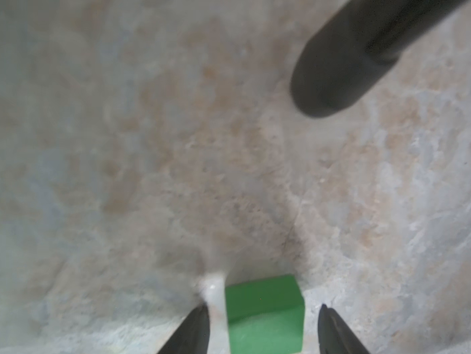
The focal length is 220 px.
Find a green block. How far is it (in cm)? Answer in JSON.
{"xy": [265, 303], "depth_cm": 8.4}
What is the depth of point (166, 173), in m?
0.07
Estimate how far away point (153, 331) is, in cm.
9.2
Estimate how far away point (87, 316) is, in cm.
8.2
